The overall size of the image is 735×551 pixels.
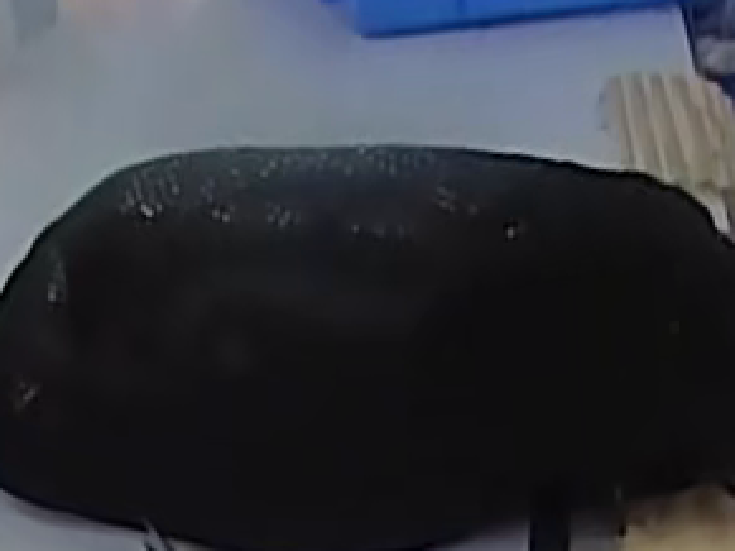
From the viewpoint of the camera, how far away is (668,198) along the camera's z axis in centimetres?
46.7

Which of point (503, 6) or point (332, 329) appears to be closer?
point (332, 329)

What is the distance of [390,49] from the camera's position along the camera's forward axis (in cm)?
107.8

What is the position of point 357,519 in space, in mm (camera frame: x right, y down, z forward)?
(-3, 75, 487)

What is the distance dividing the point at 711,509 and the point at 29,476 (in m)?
0.21

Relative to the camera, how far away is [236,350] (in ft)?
1.52

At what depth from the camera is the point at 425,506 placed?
483 mm

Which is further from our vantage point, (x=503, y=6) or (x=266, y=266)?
(x=503, y=6)

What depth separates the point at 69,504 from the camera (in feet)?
1.62

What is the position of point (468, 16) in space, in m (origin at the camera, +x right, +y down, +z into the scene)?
(0.069, -0.178, 1.117)

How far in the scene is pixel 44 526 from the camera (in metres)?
0.49

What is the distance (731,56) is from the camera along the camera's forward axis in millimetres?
2754

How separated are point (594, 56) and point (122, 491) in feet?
2.34

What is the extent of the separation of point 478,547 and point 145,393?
109mm

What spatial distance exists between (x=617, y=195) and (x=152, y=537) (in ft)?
0.56

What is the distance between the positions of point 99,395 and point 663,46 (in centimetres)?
73.7

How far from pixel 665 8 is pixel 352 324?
715mm

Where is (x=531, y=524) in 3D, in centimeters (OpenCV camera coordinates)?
(4.8, 7.3, 46.7)

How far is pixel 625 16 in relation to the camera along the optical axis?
110.6cm

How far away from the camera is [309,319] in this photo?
45.3cm
